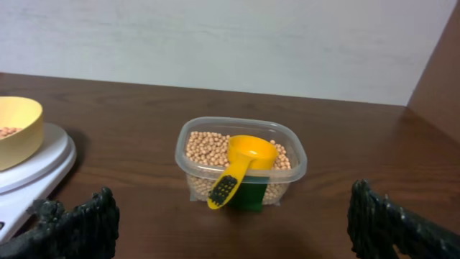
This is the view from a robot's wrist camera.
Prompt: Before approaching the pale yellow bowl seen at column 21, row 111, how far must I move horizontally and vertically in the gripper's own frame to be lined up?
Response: 28.1 cm to the left, then 3.8 cm down

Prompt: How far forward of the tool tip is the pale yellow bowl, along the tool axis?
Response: 22.1 cm

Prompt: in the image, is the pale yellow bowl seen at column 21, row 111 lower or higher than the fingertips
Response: higher

